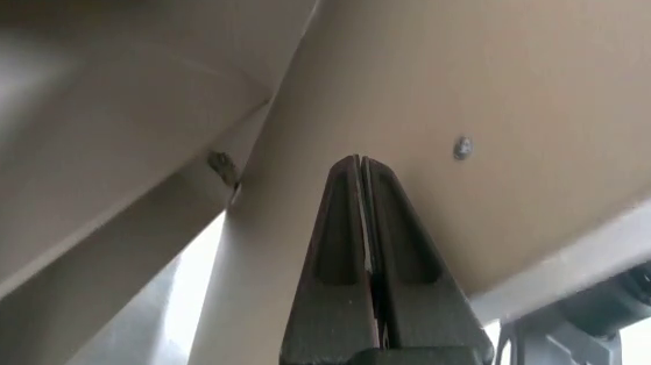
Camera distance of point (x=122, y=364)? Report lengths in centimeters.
59.2 cm
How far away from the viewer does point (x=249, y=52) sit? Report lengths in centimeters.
47.2 cm
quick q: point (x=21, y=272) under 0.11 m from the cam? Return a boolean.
false
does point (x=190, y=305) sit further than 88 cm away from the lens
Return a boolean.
false
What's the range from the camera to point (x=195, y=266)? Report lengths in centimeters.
70.5 cm
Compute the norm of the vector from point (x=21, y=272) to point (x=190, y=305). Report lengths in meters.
0.475 m
